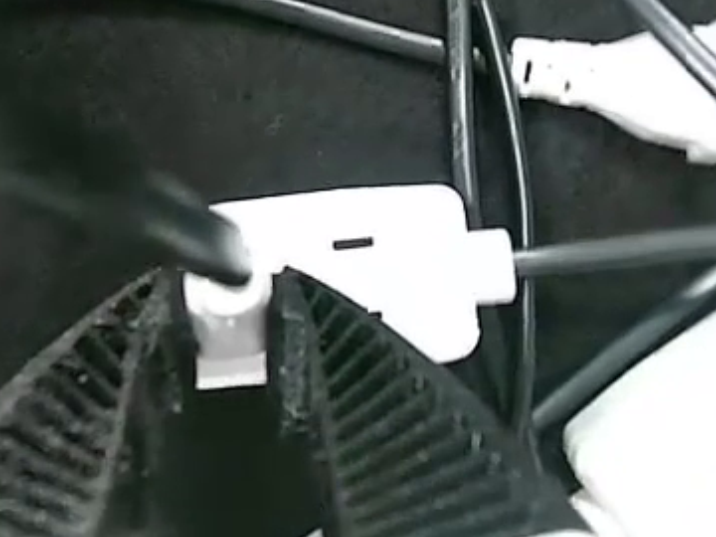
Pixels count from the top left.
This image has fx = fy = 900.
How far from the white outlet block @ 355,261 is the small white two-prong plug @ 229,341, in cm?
2.4 centimetres
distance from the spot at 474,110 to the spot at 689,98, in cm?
3.6 centimetres
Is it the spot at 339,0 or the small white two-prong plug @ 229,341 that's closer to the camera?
the small white two-prong plug @ 229,341
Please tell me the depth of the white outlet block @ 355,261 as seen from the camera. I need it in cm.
14.3 centimetres
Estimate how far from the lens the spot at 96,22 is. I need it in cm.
16.4 centimetres
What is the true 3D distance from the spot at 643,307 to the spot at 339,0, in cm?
7.8 centimetres
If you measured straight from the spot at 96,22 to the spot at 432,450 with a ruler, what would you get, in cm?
10.9 centimetres
